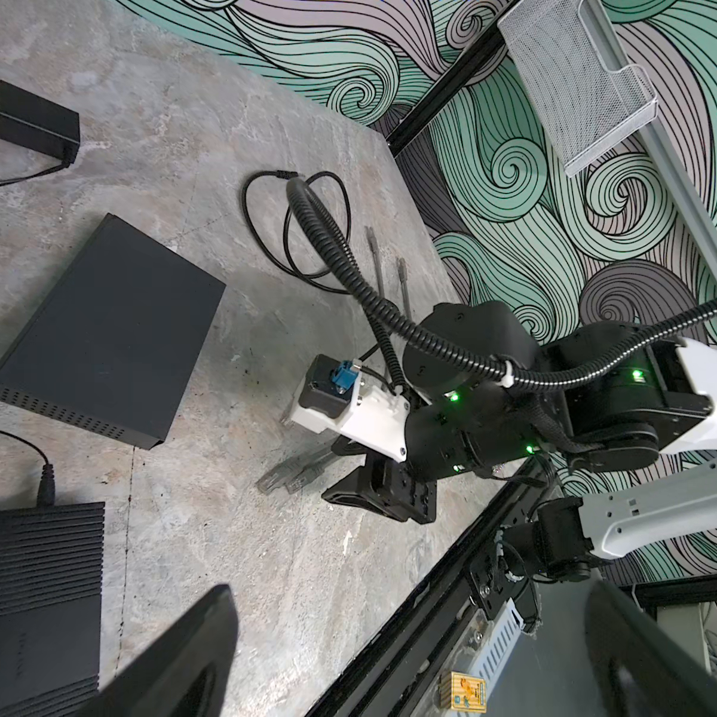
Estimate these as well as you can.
Input: Would you be wrong to say the plug located at (39,125) is in neither the centre nor the right of the picture?
Output: No
Input: Rotating the picture 90 degrees counterclockwise, which would sit farther right, the plug located at (39,125) or the black power lead located at (46,489)?
Output: The black power lead
